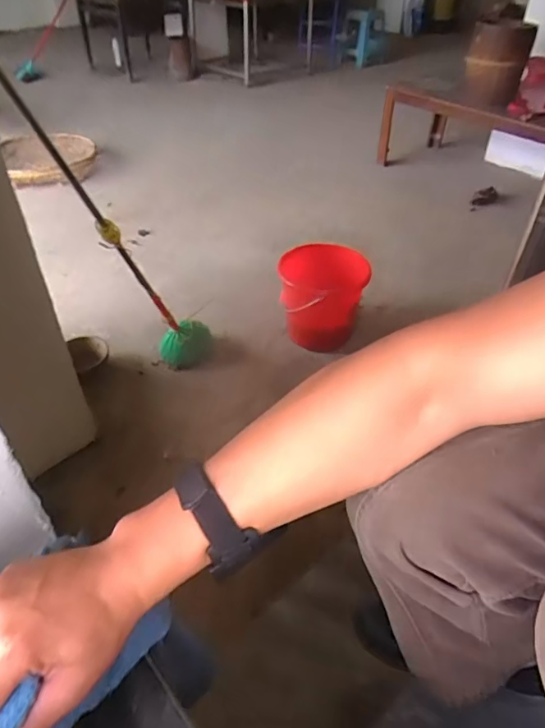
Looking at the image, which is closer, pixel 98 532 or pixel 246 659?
pixel 246 659

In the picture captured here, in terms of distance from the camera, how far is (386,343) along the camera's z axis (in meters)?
0.333

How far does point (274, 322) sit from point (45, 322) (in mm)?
920

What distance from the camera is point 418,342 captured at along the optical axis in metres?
0.322

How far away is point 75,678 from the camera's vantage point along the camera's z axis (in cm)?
30.8

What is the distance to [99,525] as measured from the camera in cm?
137.1

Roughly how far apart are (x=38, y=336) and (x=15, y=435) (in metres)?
0.272

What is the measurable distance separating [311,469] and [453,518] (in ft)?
0.311

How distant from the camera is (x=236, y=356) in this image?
5.654 ft

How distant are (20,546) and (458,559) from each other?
1.158ft

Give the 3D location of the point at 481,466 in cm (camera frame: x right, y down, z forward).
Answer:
(13.8, 6.7, 33.1)

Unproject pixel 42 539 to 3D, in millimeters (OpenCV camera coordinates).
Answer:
(-204, 155, 443)

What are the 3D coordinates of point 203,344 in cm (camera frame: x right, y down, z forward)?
(-23.2, -6.4, 167.5)

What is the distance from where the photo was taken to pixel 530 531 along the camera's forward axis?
1.060ft

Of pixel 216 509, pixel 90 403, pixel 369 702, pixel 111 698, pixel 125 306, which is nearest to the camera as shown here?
pixel 216 509

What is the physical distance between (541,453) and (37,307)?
3.543ft

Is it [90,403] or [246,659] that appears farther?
[90,403]

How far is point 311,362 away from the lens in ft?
5.867

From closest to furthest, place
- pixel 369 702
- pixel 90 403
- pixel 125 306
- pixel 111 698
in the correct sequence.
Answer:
pixel 111 698 → pixel 369 702 → pixel 90 403 → pixel 125 306

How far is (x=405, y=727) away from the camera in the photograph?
658 mm

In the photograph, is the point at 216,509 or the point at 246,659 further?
the point at 246,659

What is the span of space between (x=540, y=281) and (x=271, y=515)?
0.220 meters

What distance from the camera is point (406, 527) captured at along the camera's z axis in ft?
1.076
